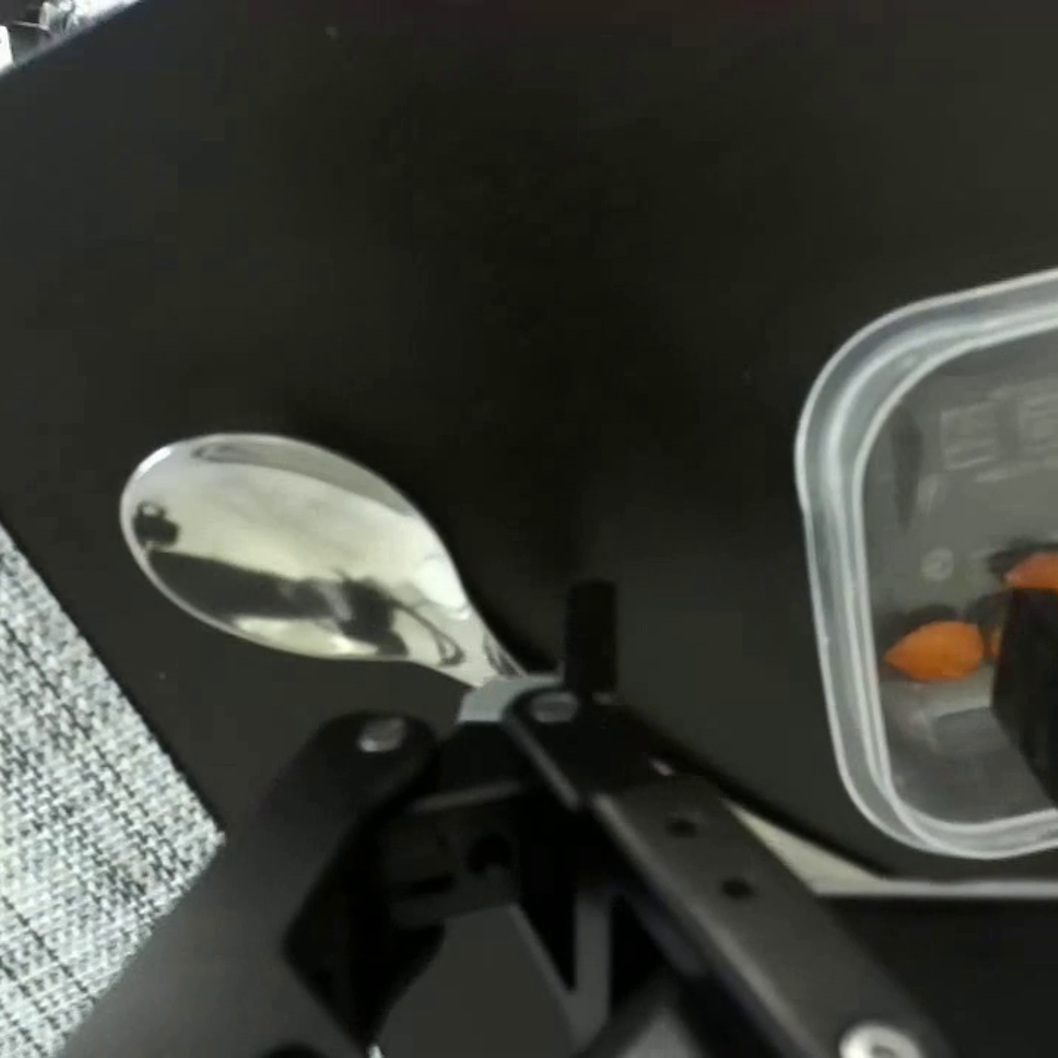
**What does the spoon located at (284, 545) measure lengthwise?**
~52 millimetres

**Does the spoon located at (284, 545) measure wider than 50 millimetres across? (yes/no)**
no

